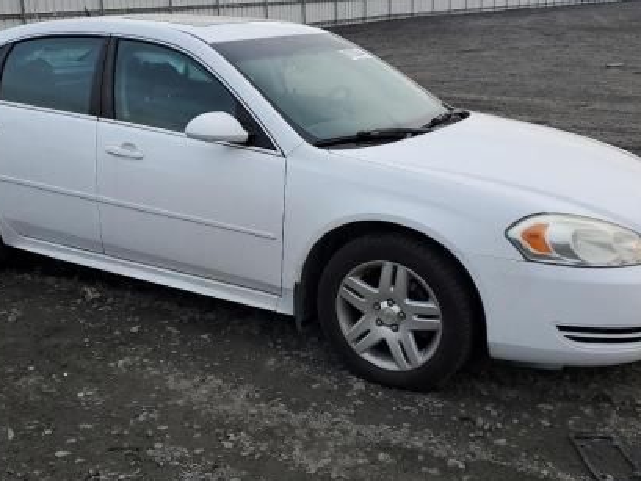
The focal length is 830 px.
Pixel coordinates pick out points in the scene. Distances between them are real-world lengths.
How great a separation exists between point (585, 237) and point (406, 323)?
0.84 meters

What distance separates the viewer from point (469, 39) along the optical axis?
27492mm

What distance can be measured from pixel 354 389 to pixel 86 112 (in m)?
2.12

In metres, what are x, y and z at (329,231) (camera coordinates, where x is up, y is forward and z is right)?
(0.04, 3.78, 0.04)

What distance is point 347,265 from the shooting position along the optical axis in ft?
12.3

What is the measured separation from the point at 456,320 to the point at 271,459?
972 mm

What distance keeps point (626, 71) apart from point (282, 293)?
15.1m

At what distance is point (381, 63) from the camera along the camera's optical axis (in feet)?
16.7

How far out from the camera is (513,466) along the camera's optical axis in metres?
3.29

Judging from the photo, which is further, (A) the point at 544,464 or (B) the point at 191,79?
(B) the point at 191,79

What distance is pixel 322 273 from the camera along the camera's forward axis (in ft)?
12.9

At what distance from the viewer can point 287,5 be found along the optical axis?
3065 cm

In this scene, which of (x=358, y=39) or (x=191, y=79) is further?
(x=358, y=39)

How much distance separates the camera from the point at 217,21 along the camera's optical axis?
15.9ft

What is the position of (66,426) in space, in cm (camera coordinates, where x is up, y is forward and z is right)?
(-80, 350, -109)

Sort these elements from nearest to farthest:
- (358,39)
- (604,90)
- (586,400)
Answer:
1. (586,400)
2. (604,90)
3. (358,39)

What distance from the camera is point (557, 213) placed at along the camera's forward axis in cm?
347

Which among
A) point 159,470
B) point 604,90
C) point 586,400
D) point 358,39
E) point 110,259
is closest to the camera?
point 159,470

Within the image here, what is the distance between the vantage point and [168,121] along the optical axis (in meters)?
4.25

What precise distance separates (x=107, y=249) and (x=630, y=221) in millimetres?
2707

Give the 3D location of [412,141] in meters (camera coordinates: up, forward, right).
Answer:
(0.49, 4.08, 0.45)

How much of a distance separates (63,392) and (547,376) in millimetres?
2273

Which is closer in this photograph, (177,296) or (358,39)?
(177,296)
